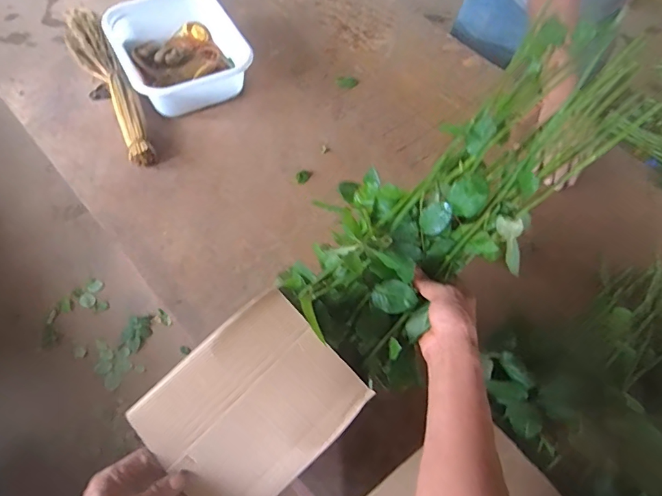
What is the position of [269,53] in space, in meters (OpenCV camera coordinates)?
(-0.139, -0.436, 1.036)

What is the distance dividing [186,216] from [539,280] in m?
0.620

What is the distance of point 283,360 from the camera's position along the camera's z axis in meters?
0.484

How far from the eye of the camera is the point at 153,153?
2.815ft

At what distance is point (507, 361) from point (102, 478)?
0.498 metres

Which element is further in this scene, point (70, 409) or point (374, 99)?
point (70, 409)

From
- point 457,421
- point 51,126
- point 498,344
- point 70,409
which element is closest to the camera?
point 457,421

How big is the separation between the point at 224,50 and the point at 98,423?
3.616ft

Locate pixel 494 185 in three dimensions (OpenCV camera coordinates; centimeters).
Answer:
(21.0, -8.0, 58.5)

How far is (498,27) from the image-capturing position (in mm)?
1158

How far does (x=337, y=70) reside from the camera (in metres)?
1.023

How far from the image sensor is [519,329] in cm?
63.7

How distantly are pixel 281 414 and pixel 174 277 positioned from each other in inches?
14.96

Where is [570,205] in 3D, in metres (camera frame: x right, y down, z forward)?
(0.448, -0.079, 0.852)

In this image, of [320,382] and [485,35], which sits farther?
[485,35]

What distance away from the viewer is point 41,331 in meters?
1.417

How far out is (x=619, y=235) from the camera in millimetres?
815

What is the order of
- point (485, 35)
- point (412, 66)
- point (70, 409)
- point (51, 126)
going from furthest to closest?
point (70, 409) > point (485, 35) > point (412, 66) > point (51, 126)

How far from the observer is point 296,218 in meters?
0.823

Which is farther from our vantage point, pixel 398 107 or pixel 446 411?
pixel 398 107

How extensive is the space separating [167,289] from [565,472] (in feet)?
2.068

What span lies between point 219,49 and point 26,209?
114.8 cm

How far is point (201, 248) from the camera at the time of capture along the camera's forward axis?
783 millimetres
